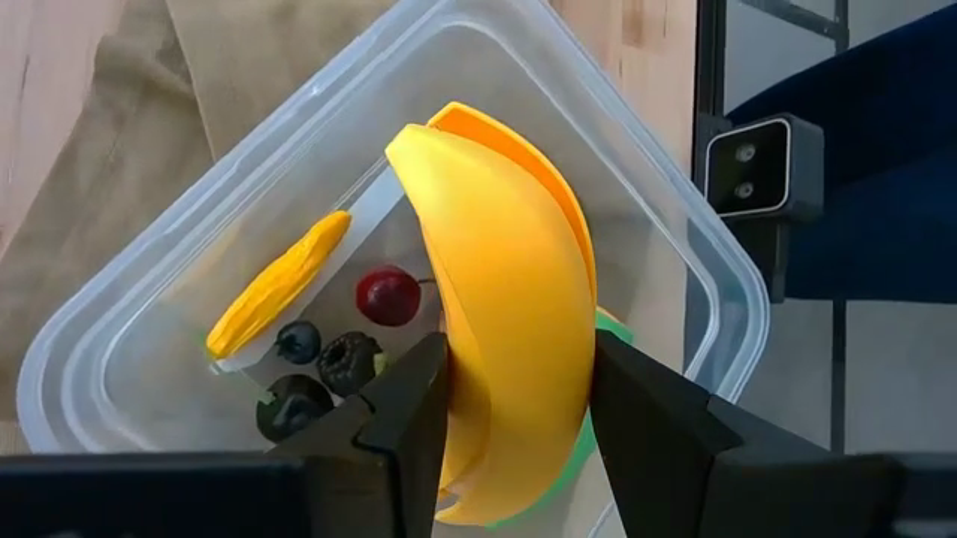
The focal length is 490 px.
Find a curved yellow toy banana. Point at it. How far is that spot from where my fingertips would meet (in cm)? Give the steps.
Where the fingertips would meet: at (526, 357), depth: about 11.0 cm
Curved yellow toy banana: at (486, 189), depth: about 8.9 cm
Forward = object depth - fingertip depth = 8.9 - 11.0 = -2.1 cm
Right of the fingertips: about -0.9 cm
Down from the fingertips: about -3.4 cm
Distance = sqrt(forward^2 + right^2 + down^2) = sqrt((-2.1)^2 + (-0.9)^2 + (-3.4)^2) = 4.1 cm
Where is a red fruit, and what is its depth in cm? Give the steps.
Position in the image: (386, 290)
Edge pixels: (364, 278), (413, 314)
Span in pixels = sqrt((413 - 364)^2 + (314 - 278)^2) = 61 px
True span: about 2.3 cm
Distance = focal length * true span / span in pixels = 490 * 2.3 / 61 = 18.5 cm
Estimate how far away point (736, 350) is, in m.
0.18
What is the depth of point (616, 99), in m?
0.16
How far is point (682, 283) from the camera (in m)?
0.25
